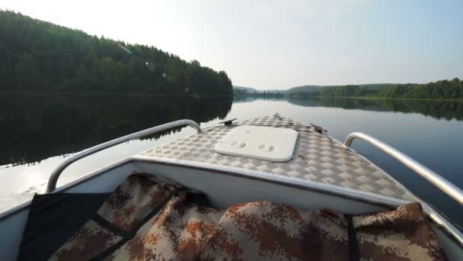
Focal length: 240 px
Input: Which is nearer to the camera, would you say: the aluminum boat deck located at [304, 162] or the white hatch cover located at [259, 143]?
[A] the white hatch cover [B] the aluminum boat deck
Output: [B]
